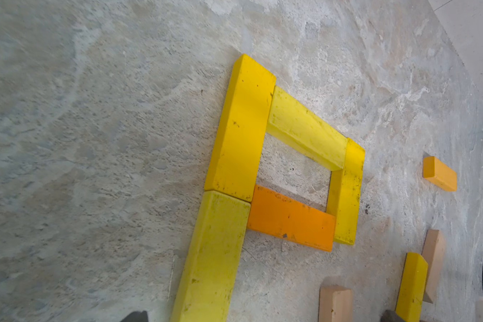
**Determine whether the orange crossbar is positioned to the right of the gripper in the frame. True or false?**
True

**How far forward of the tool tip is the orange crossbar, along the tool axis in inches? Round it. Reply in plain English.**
3in forward.

